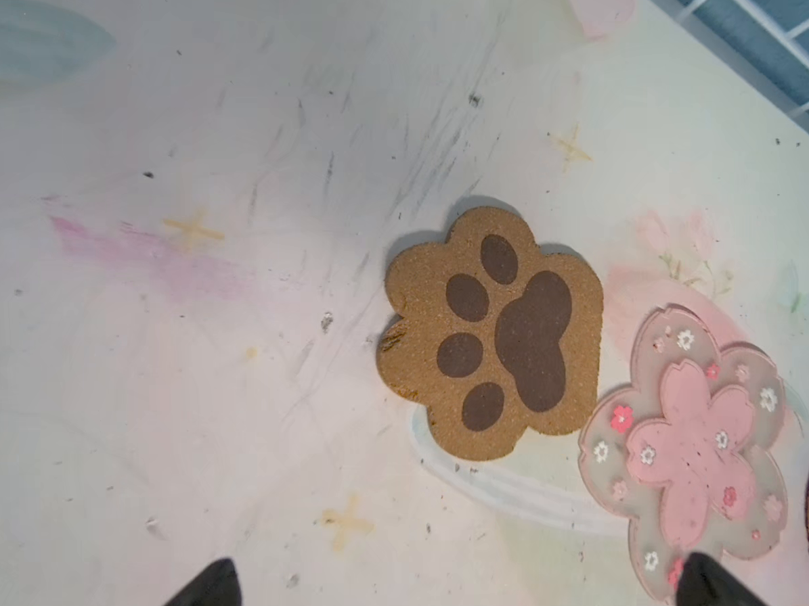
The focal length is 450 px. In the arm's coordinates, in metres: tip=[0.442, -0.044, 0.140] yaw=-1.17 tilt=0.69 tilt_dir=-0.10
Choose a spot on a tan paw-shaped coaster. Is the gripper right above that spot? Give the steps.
Tan paw-shaped coaster: pixel (489, 350)
Where the gripper would land: (364, 450)
Offset right in the image ≈ 0.061 m
Offset up in the image ≈ 0.042 m
Image right, in the arm's axes = (cos(yaw), sin(yaw)) = (cos(-1.17), sin(-1.17)) = (0.390, -0.921)
Image up, in the arm's axes = (-sin(yaw), cos(yaw)) = (0.921, 0.390)
Move = offset right × image right + offset up × image up = 0.061 × (0.390, -0.921) + 0.042 × (0.921, 0.390) = (0.062, -0.040) m
Goal = tip + move = (0.442, -0.044) + (0.062, -0.040) = (0.504, -0.084) m
Distance to move = √(0.062² + (-0.040)²) = 0.074 m
Lined up (within 0.02 m)? 0.074 ≥ 0.02, so no
